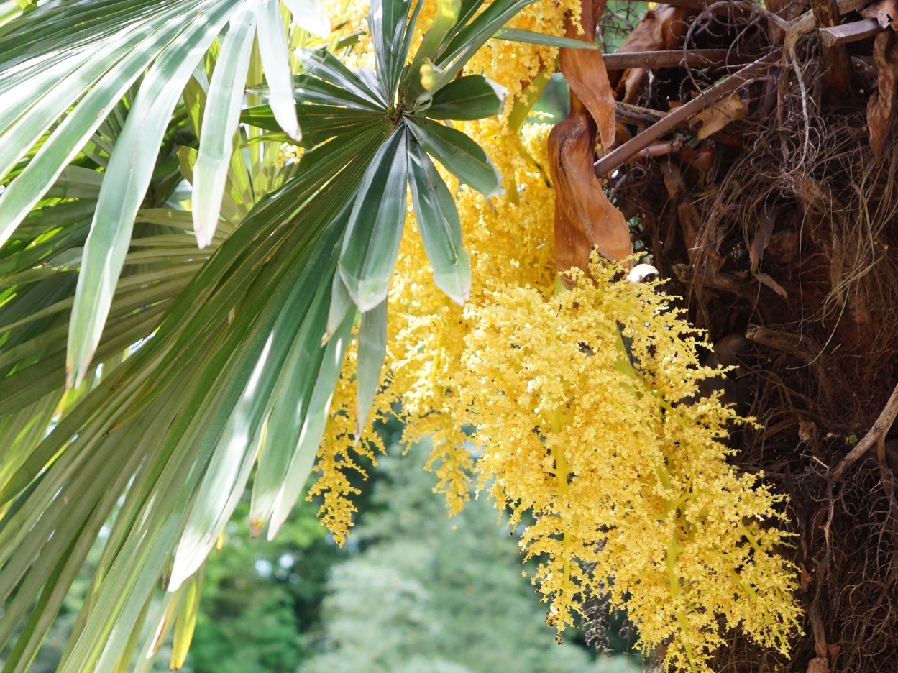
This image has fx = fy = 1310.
**Could a parallel gripper set to 0.06 meters close around the yellow flower cluster seen at [624, 467]?**
no

**Looking at this photo, what's the depth of the dead brown stem seen at [685, 113]? (in metres) Roughly is fine. Just the number.**
0.83

**The yellow flower cluster seen at [624, 467] is how far from the camera? (in metres) Roughly is fine. Just the number.**
0.76

